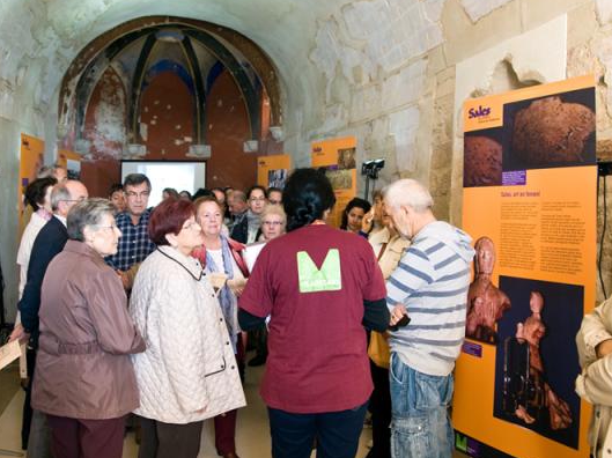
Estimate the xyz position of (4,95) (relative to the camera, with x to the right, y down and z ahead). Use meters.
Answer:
(-3.14, -1.39, 5.28)

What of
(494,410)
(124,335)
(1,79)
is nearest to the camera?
(124,335)

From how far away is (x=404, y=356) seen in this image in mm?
2316

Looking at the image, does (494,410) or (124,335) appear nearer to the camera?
(124,335)

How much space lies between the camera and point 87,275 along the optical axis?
2042 millimetres

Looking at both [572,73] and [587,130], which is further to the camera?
[572,73]

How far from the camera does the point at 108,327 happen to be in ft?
6.67

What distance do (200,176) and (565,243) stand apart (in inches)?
356

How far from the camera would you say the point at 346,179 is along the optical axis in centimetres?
536

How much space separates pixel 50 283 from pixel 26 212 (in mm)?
4490

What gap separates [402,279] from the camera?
2198 mm

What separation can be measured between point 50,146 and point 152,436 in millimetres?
6729

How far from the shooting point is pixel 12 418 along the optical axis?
3826mm

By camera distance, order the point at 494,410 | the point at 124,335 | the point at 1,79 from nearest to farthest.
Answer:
the point at 124,335, the point at 494,410, the point at 1,79

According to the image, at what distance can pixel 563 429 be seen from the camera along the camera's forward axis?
236cm

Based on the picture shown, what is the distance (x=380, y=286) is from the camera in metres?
1.95

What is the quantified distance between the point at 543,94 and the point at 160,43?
9.31 meters

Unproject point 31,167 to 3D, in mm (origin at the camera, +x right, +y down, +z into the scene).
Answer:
(-3112, -703, 5774)

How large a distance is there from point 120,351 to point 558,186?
81.0 inches

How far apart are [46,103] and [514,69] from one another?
650cm

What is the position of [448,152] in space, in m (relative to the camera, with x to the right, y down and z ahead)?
(1.11, -0.60, 3.96)

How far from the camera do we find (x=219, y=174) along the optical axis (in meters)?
10.6

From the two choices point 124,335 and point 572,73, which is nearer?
point 124,335
